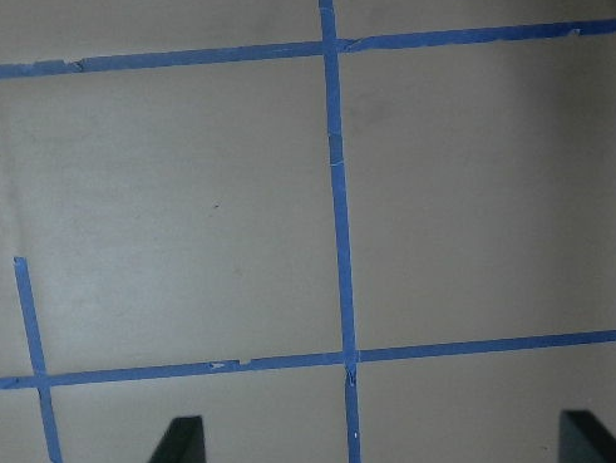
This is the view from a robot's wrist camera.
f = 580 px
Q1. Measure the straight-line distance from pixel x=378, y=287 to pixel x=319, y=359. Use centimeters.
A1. 7.5 cm.

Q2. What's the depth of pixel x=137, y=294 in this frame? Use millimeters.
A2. 460 mm.

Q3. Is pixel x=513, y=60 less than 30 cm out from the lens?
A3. Nope.

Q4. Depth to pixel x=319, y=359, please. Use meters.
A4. 0.470 m.

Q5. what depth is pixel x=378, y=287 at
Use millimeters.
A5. 456 mm.

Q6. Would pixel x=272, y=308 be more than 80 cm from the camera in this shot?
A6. Nope.

